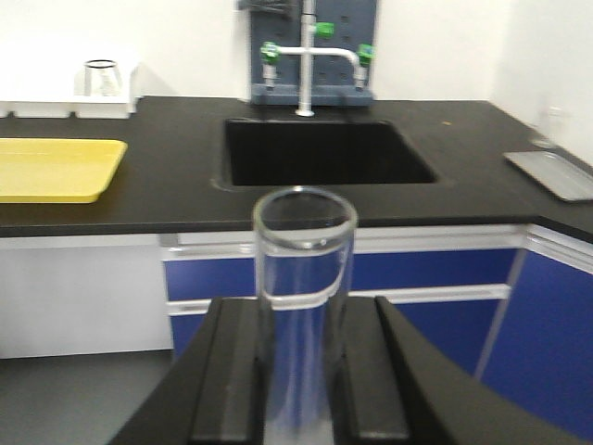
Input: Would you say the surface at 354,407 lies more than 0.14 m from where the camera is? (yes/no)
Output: No
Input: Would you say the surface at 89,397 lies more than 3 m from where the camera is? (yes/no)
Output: No
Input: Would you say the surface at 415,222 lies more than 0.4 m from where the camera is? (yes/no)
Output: Yes
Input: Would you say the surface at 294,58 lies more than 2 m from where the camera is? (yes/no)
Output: No
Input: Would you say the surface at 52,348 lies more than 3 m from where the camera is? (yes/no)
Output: No
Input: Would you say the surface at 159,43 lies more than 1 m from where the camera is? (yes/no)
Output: Yes
